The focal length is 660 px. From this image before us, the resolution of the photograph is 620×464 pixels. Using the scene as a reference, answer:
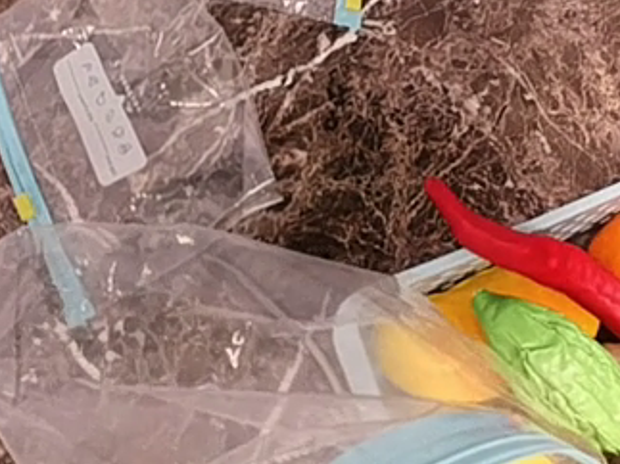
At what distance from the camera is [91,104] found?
34.5 cm

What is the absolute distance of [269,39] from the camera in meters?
0.38

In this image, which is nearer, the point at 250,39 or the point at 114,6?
the point at 114,6

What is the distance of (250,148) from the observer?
35.1 centimetres

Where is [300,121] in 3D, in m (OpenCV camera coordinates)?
(-0.005, -0.062, 0.368)

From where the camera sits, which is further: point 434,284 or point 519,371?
point 434,284

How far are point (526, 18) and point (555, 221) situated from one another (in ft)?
0.62

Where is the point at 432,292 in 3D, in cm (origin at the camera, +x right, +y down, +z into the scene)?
(5.8, 2.9, 30.7)

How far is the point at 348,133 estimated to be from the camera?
36.9 cm

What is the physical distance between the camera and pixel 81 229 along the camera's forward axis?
13.20 inches

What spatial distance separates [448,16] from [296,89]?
0.11 meters

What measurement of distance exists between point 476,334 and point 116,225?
7.54 inches

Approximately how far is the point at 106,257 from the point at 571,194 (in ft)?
0.88

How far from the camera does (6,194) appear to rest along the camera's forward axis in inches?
13.40

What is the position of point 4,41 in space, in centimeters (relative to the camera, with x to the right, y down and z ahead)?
(-18.4, -11.6, 35.8)

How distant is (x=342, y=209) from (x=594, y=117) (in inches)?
6.95

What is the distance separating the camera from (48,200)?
338 millimetres

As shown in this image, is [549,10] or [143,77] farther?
[549,10]

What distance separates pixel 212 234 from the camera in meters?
0.34

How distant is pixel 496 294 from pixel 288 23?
0.685 ft

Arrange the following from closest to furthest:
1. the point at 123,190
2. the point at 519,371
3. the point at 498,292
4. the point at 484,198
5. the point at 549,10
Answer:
the point at 519,371 → the point at 498,292 → the point at 123,190 → the point at 484,198 → the point at 549,10

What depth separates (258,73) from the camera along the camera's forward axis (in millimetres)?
375

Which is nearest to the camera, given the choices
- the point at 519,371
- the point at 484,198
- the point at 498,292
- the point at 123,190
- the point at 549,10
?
the point at 519,371
